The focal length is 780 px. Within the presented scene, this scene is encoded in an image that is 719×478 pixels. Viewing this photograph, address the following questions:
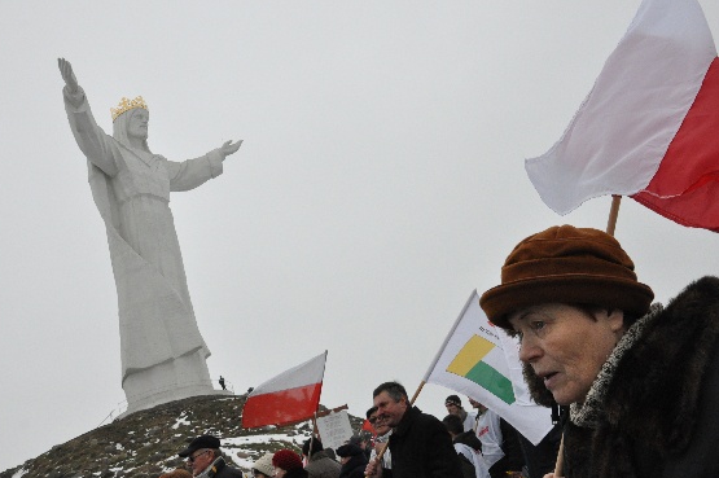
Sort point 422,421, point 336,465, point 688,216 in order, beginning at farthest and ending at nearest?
point 336,465 → point 422,421 → point 688,216

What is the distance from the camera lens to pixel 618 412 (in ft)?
5.49

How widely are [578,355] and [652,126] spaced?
1.67 m

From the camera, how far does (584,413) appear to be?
73.4 inches

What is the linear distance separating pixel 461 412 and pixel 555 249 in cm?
742

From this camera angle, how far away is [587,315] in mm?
1983

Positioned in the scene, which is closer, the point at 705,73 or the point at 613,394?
the point at 613,394

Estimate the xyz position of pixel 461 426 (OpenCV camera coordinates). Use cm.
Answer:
(108, 199, 827)

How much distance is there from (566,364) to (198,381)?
22368 mm

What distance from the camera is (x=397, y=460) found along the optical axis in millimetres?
5392

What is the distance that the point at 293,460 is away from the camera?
249 inches

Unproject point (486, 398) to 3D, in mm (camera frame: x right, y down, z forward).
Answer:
(889, 1116, 5467)

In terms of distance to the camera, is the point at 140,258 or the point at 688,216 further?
the point at 140,258

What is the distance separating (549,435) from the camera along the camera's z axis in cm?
515

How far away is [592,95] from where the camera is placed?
3476 millimetres

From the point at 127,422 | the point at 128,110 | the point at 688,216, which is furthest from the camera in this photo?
the point at 128,110

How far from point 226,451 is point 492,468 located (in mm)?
11971

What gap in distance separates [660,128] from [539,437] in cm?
238

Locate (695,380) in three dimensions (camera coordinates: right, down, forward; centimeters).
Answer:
(68, 29, 157)

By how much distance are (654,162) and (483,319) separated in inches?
109

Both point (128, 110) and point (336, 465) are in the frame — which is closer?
point (336, 465)

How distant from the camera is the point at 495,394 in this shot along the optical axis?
550cm

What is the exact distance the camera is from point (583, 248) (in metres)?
2.00
